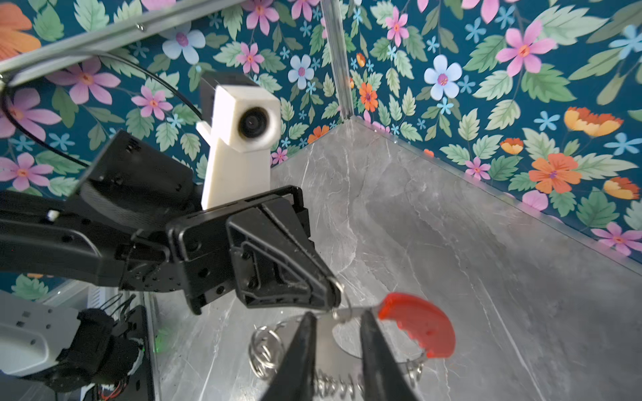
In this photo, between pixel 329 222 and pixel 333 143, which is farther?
pixel 333 143

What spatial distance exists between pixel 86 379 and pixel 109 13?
1.893 ft

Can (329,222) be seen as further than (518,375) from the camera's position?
Yes

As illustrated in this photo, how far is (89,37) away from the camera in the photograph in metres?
0.392

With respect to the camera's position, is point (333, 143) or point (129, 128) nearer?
point (129, 128)

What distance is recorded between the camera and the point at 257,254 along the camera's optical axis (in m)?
0.146

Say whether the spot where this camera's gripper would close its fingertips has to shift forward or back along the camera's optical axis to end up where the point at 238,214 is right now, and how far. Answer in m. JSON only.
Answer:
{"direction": "forward", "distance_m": 0.051}

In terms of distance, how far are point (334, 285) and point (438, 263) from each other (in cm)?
36.5

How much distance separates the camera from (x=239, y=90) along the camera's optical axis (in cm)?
13.2

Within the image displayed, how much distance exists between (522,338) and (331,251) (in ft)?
1.083

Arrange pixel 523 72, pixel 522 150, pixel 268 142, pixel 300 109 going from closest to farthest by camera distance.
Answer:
pixel 268 142 → pixel 523 72 → pixel 522 150 → pixel 300 109

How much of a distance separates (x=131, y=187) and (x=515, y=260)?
537mm

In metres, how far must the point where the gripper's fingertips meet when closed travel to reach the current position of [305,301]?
0.039

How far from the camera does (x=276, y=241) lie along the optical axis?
0.134 meters

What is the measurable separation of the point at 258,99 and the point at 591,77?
45.6 centimetres

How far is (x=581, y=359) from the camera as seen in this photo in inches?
12.03

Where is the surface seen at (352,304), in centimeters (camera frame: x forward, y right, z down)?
(40.7, 2.9, 18.8)

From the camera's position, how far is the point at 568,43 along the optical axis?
0.317 meters

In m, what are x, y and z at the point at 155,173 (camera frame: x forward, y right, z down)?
(0.180, -0.145, -0.015)

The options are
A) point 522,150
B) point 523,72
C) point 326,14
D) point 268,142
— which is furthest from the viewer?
point 326,14

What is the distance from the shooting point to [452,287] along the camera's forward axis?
0.392m

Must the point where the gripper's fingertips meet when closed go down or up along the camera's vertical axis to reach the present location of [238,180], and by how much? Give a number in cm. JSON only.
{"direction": "up", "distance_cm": 5.9}

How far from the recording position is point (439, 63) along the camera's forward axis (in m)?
0.481

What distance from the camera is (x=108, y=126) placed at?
48.4 cm

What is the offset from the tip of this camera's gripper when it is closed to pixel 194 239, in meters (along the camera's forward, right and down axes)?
(0.042, -0.085, -0.024)

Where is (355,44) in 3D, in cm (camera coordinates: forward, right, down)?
(64.5, 5.3, -39.9)

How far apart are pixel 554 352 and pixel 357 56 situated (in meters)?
0.723
